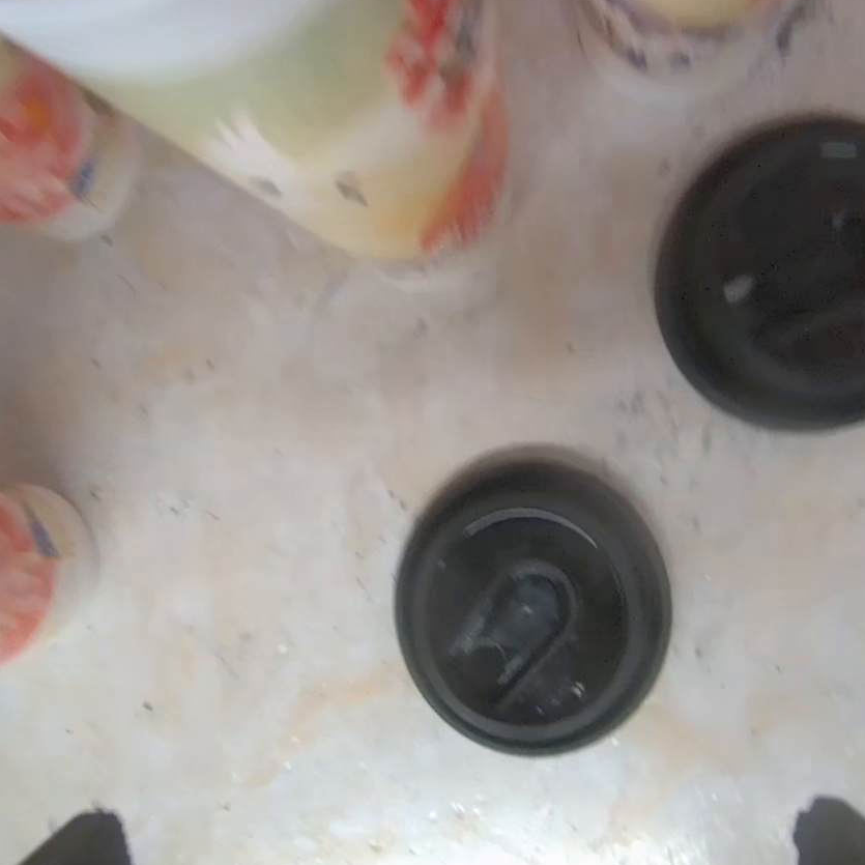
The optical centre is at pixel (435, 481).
Determine the 3D coordinates of the black lid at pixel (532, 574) in the camera frame, defined as x forward, y left, z up, and express them in cm. -> (21.8, -2.5, -3.0)
